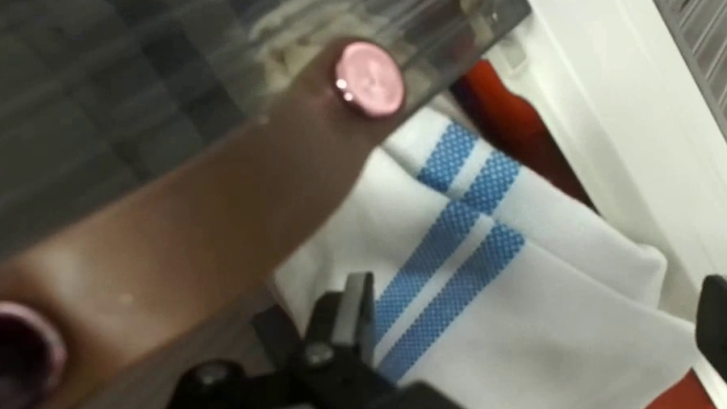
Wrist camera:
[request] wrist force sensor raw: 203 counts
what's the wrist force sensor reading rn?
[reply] It's reading 203 counts.
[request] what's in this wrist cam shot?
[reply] Folded white cloths with blue stripes lie beside a white plastic edge, with a blurry brown strap-like piece with a shiny pinkish stud up close and black gripper parts at the bottom.
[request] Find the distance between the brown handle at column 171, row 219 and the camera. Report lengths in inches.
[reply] 3.1 inches or so.
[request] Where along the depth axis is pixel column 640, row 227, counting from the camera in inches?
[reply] I'd say 6.7 inches.
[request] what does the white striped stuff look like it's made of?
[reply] It looks like woven fabric.
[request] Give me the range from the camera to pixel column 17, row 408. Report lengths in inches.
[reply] Looks like 2.9 inches.
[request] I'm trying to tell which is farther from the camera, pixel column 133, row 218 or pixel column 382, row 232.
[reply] Pixel column 382, row 232, it's more distant.
